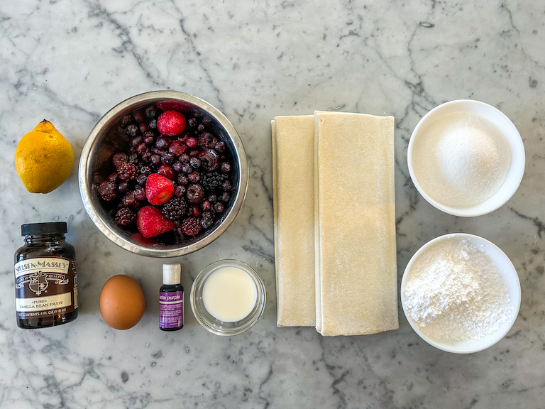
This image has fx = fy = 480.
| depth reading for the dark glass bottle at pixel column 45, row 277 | 50.4 cm |
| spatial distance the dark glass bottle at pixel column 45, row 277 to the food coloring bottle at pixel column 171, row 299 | 13.2 cm |
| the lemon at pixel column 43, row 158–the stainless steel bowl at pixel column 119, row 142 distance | 7.9 cm |
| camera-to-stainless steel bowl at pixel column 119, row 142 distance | 50.8 cm |
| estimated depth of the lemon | 50.0 cm |
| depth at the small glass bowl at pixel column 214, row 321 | 55.1 cm |
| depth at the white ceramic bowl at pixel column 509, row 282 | 51.7 cm |
